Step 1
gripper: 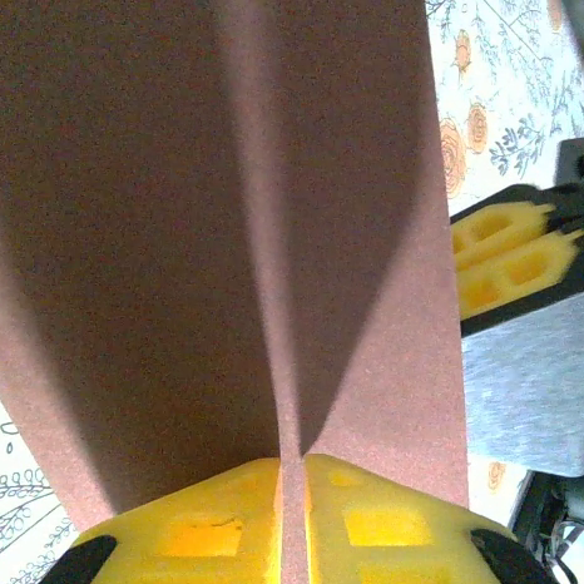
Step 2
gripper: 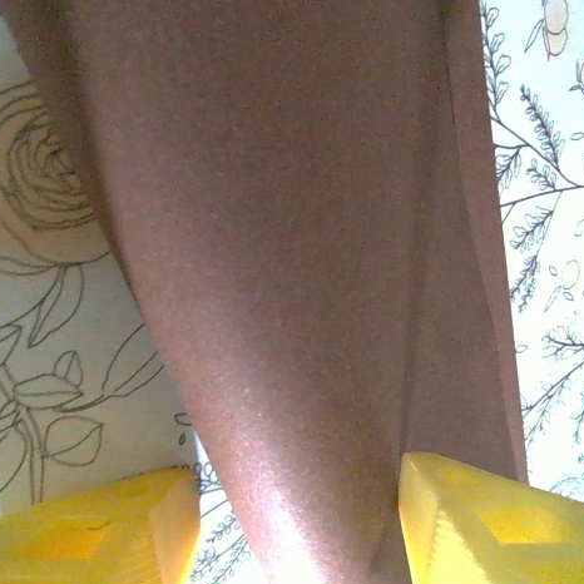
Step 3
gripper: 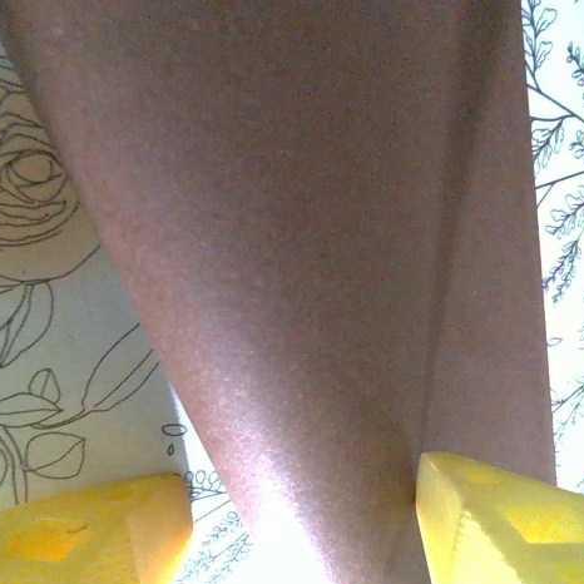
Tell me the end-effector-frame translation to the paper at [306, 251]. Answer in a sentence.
Head 2 mm to the right, 44 mm up and 6 mm forward.
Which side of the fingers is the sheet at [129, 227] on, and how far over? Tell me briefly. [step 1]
30 mm to the left.
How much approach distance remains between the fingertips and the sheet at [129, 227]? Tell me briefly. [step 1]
About 15 mm.
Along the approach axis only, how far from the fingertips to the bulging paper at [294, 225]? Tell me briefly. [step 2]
15 mm along the approach axis.
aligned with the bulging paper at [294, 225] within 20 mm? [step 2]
No.
